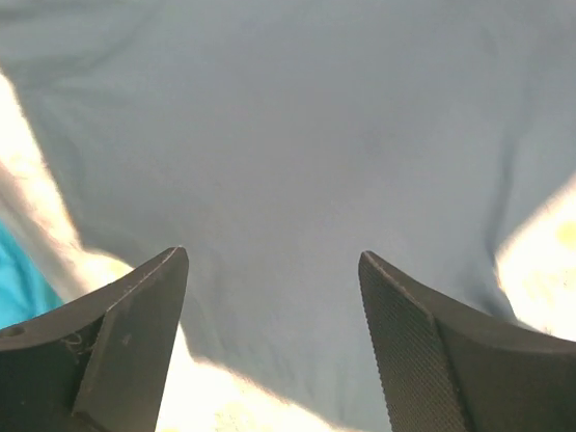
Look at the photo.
Operator: Which half of the photo would you search to find the part of the blue cloth seen at (1, 290), right or left?
Robot: Left.
Operator: Which side edge, left or right, would the blue cloth seen at (1, 290) leave the frame through if it took the shortest horizontal path out?
Robot: Left.
